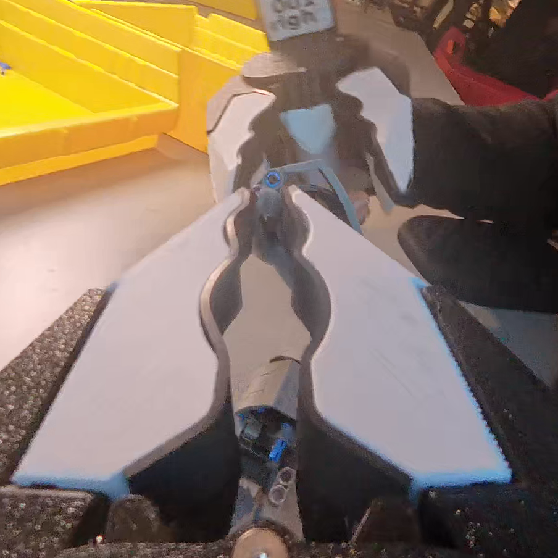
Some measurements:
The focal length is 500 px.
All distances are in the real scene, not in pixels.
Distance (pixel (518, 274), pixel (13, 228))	41.4 centimetres
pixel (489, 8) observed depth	346.6 centimetres
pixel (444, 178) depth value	41.8 centimetres
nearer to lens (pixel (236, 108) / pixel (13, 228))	Pixel (236, 108)
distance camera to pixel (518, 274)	44.5 centimetres
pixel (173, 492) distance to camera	7.1 centimetres
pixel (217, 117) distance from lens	24.4 centimetres
